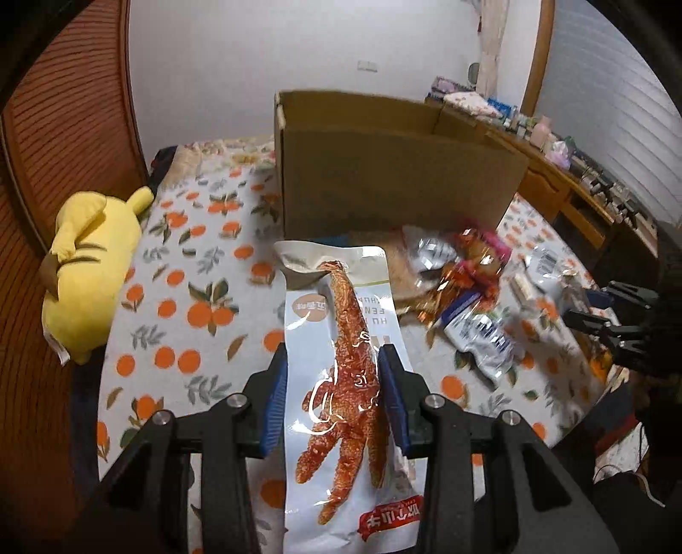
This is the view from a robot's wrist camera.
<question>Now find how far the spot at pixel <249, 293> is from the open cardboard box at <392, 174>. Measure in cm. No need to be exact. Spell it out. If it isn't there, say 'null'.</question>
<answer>Seventeen centimetres.</answer>
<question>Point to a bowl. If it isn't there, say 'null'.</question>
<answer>null</answer>
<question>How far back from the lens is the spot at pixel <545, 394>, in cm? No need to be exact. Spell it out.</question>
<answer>Seventeen centimetres.</answer>
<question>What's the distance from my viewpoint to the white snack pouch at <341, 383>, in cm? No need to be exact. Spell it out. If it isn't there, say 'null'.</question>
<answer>Eleven centimetres.</answer>
